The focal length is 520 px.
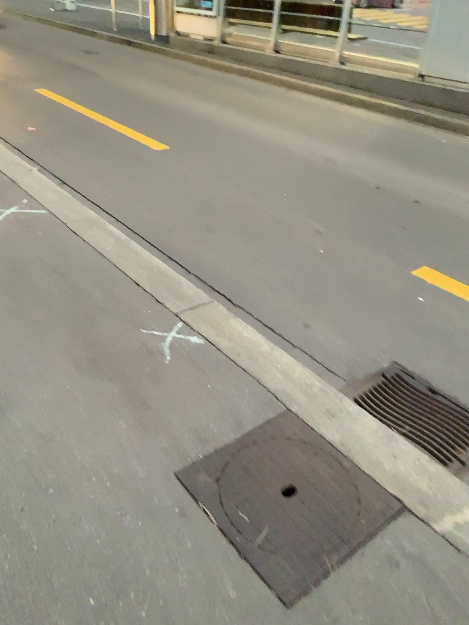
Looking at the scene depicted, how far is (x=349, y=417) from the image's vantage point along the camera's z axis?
77.5 inches

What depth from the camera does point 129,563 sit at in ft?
4.56

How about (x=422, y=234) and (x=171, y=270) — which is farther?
(x=422, y=234)

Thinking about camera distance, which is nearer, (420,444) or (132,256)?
(420,444)

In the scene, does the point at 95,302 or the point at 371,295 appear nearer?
the point at 95,302

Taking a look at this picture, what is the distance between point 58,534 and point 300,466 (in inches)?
30.7

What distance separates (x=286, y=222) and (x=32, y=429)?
2419 mm

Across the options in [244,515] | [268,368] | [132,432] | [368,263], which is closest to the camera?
[244,515]

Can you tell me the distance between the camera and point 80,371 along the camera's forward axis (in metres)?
2.04

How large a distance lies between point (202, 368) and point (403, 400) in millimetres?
868

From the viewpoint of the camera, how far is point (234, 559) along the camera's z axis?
1.43 meters

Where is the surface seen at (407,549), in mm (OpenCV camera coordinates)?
(506, 708, 1503)

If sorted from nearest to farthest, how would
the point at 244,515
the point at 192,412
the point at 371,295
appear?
the point at 244,515 < the point at 192,412 < the point at 371,295

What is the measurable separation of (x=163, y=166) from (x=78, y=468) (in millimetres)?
3453

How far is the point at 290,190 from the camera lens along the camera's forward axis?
4.24 meters

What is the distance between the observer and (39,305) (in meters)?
2.41

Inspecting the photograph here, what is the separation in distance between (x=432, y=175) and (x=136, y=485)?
4.19 m

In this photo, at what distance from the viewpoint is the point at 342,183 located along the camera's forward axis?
4.47m

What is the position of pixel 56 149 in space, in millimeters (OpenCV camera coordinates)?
(-1630, -1442, 4758)

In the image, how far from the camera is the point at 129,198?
12.8 ft

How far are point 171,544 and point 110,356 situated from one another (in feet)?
2.91

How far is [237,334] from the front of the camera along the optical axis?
238cm

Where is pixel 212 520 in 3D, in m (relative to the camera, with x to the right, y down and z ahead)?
(-0.06, 0.64, 1.53)
